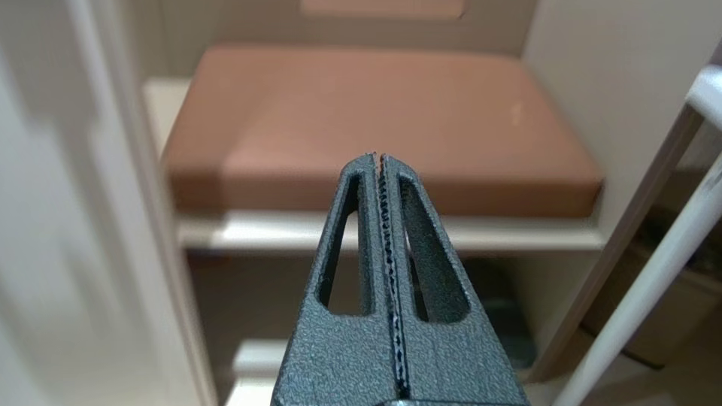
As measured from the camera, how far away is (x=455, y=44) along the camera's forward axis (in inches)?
42.94

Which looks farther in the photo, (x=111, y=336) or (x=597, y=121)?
(x=597, y=121)

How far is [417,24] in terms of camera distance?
1.055m

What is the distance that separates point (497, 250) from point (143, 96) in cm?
56.2

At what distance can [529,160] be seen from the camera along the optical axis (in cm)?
79.6

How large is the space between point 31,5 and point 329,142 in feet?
1.493

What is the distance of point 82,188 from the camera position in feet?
1.748

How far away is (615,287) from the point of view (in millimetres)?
1008

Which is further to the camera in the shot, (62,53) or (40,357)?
(40,357)

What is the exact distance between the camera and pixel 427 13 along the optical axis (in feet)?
3.482

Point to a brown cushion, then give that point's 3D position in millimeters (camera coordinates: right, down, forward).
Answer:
(380, 119), at (31, -146, 850)

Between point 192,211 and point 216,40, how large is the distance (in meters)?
0.463

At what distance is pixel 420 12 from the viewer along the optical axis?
1.063m

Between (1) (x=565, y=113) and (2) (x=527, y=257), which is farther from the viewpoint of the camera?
(2) (x=527, y=257)

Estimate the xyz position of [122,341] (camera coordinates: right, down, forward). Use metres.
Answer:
(-0.365, 0.213, 0.726)

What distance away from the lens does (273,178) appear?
73.5 cm

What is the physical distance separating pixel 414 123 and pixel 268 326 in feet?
1.773

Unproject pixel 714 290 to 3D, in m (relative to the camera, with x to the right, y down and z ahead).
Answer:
(0.660, 0.164, 0.954)
